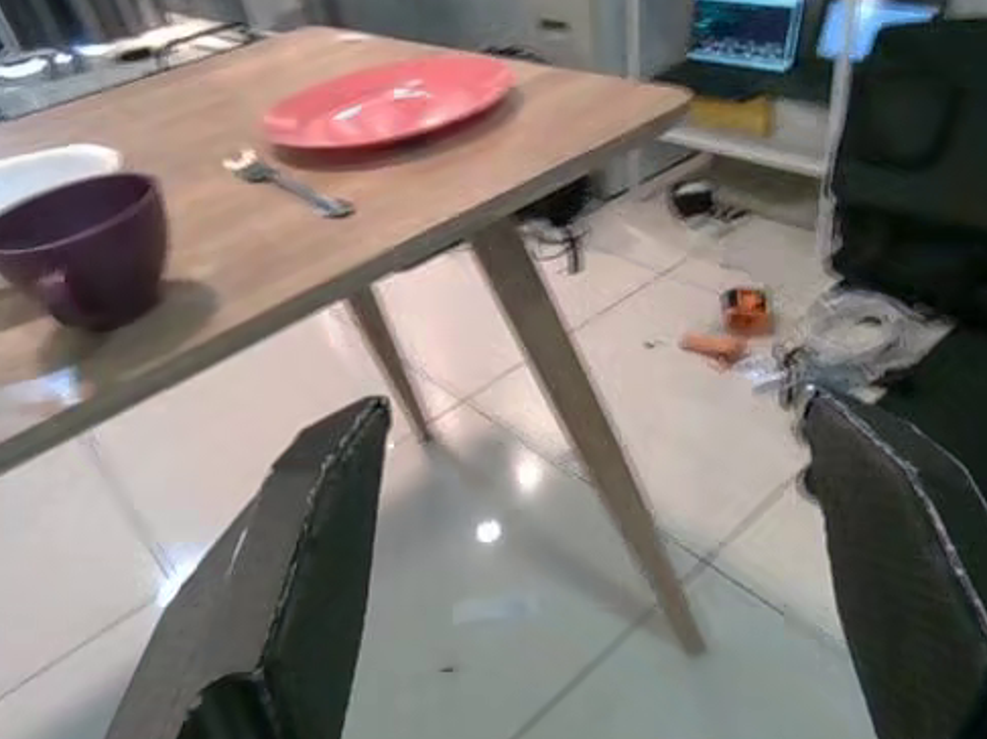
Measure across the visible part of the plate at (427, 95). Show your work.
Real span ≈ 22.1 cm
Edges: (266, 133), (517, 75)
Span in pixels = √((517 - 266)² + (133 - 75)²) = 258 px
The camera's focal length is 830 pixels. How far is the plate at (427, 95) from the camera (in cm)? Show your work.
Distance = focal length · real span / span in pixels = 830 · 22.1 / 258 = 71.1 cm
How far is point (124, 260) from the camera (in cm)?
45.4
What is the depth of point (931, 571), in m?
0.076
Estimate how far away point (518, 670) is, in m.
0.970
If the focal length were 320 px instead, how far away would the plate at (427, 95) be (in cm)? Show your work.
Distance = focal length · real span / span in pixels = 320 · 22.1 / 258 = 27.4 cm
